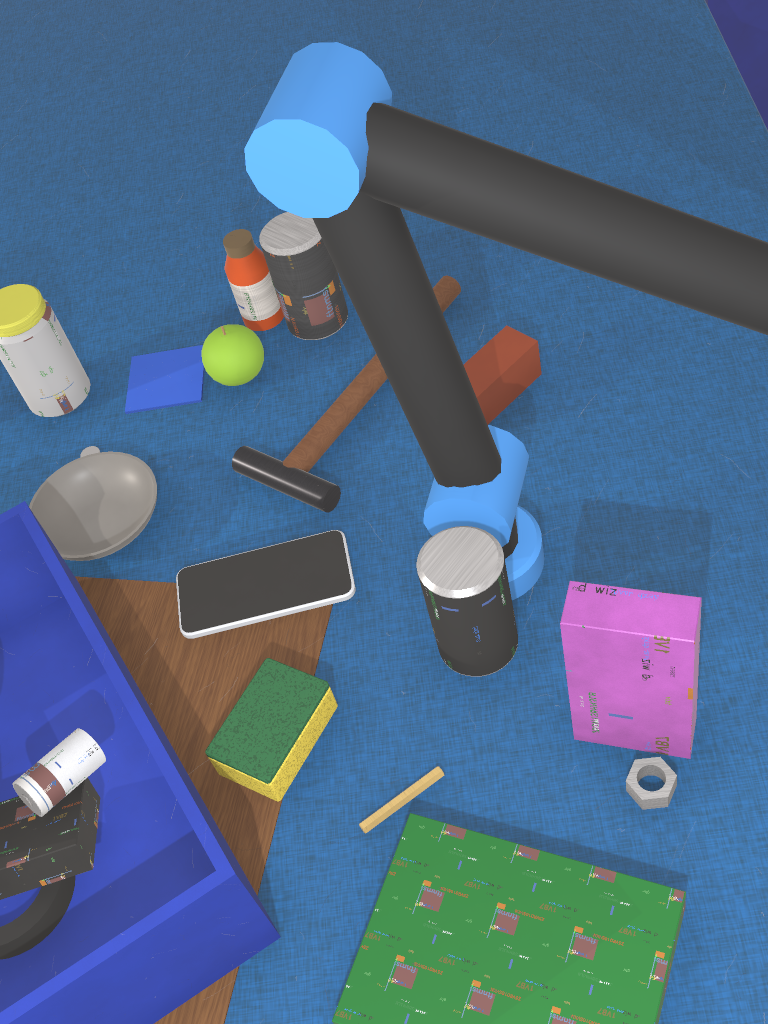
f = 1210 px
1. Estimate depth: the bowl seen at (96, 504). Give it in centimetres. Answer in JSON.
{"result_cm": 116.5}
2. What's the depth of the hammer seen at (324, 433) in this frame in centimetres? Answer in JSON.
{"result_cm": 114.3}
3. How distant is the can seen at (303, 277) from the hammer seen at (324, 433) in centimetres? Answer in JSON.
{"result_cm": 16.5}
